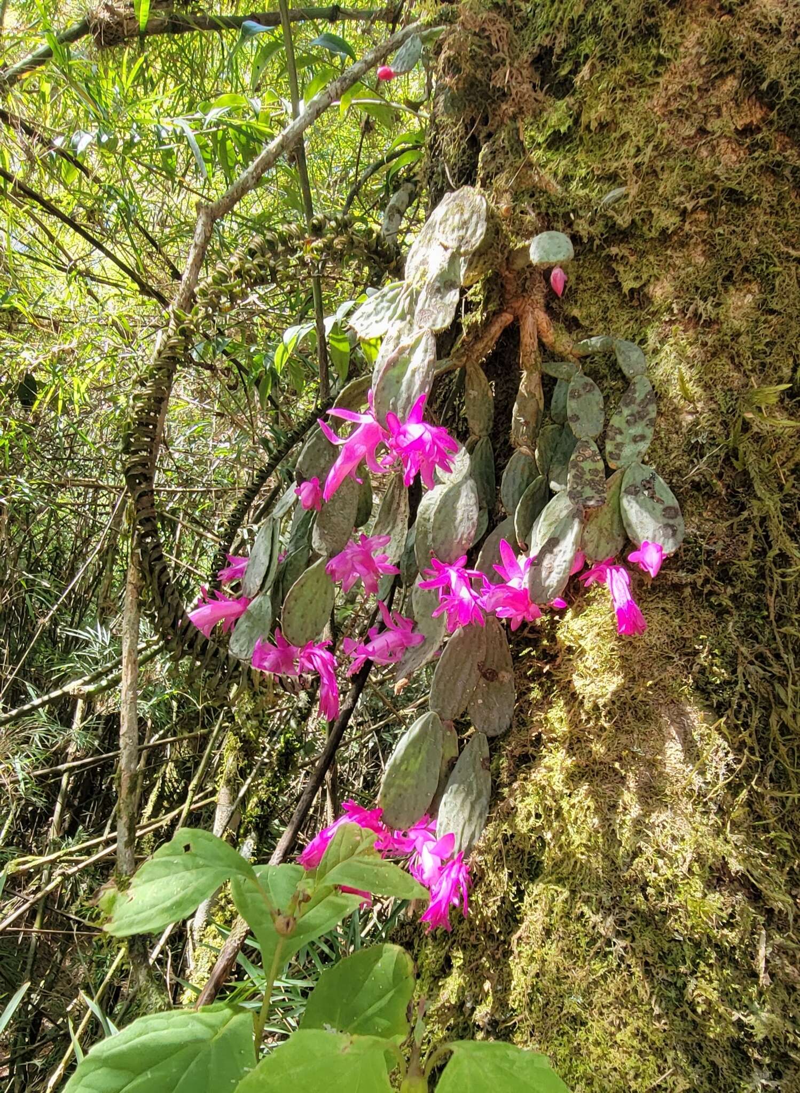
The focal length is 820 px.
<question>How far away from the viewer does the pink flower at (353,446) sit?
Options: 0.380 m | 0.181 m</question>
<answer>0.380 m</answer>
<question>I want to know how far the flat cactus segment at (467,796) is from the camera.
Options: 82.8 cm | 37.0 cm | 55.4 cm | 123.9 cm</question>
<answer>37.0 cm</answer>
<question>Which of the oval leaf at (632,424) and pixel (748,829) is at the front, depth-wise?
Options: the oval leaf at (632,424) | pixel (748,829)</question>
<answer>pixel (748,829)</answer>
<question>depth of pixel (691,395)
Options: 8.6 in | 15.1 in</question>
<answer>15.1 in</answer>
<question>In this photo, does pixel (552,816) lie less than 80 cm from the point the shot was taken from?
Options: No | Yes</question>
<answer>Yes</answer>
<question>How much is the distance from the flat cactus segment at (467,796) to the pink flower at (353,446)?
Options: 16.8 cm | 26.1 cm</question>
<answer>16.8 cm</answer>
